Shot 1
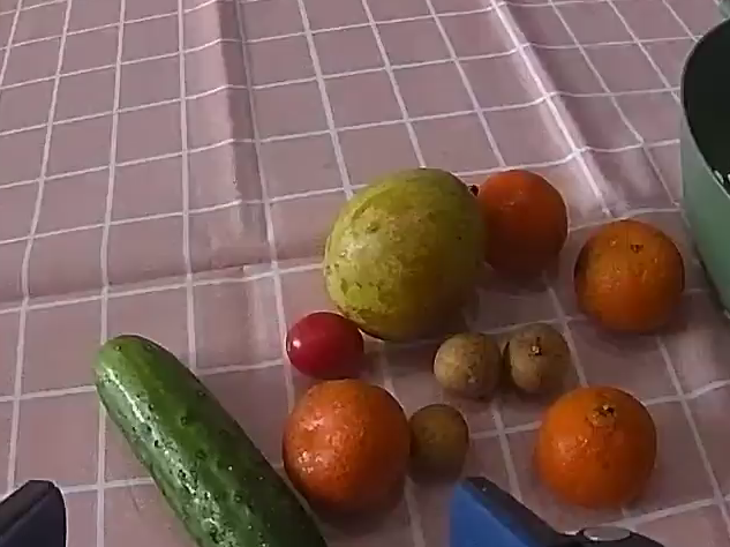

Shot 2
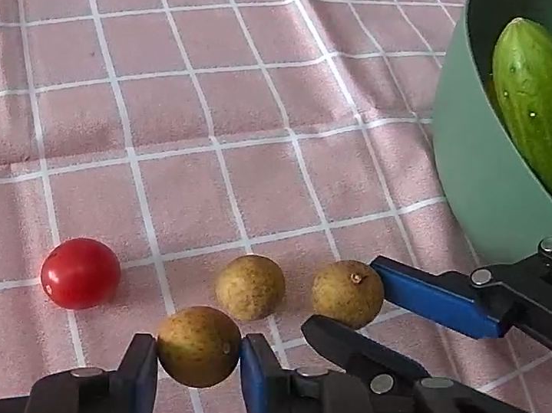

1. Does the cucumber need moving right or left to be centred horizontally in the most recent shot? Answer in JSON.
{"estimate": "left"}
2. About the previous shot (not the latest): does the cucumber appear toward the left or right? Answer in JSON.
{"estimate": "left"}
